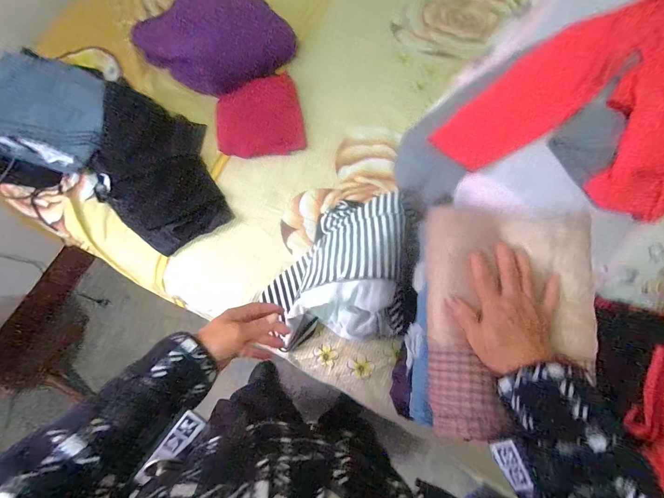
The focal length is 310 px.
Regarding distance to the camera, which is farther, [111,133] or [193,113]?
[193,113]

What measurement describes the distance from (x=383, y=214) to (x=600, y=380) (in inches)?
16.07

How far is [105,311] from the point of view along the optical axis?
1220mm

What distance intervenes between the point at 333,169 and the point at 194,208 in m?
0.302

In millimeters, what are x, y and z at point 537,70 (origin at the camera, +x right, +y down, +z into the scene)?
(299, -260, 452)

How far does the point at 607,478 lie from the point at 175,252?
0.678 metres

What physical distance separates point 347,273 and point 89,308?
1.184 meters

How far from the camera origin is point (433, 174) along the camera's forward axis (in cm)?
48.5

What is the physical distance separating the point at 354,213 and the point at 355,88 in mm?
365

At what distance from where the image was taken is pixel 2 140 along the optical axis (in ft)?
1.951

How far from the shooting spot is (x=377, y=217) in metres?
0.562

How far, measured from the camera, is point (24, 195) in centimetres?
67.6

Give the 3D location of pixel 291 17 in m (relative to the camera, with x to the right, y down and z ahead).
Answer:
(-0.104, -0.589, 0.791)

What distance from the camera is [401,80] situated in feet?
2.486

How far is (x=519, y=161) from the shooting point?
0.442 m

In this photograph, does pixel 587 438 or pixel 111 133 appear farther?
pixel 111 133

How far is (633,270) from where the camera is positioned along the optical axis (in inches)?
18.50

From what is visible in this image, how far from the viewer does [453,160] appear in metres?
0.464

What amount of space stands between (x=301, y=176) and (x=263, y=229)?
0.142 m

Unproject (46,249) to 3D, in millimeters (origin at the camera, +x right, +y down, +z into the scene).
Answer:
(-960, 2, 1045)

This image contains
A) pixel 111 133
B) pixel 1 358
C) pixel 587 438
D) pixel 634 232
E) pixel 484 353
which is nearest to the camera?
pixel 587 438

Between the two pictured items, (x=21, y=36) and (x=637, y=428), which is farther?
(x=21, y=36)

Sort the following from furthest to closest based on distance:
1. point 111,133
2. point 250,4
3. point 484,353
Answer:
point 250,4 > point 111,133 > point 484,353
